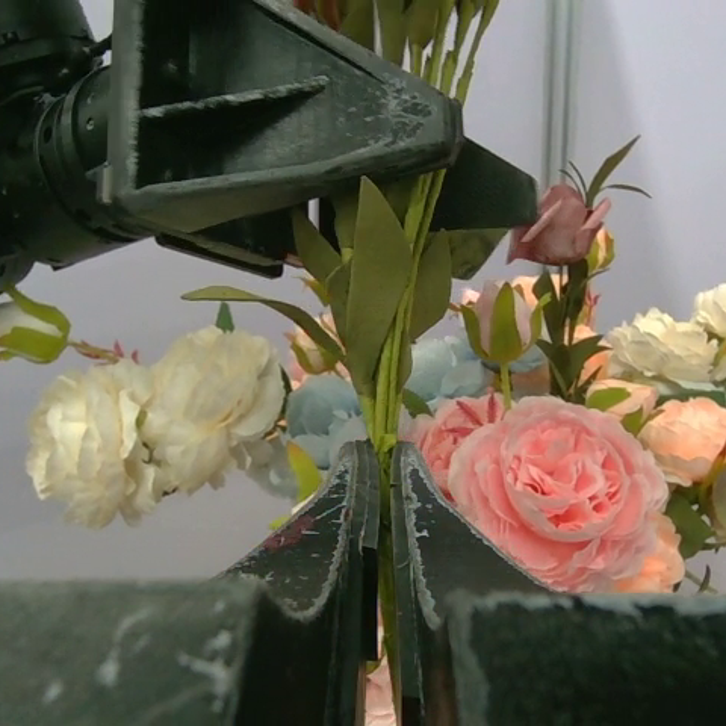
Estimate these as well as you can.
Operator: Would a person facing the camera see the cream-white flower at (x=93, y=469) to the left of the cream-white rose at (x=217, y=374)?
Robot: No
Operator: To bring the cream-white flower at (x=93, y=469) toward the cream-white rose at (x=217, y=374), should the gripper drag it rightward in the image?
Robot: Yes
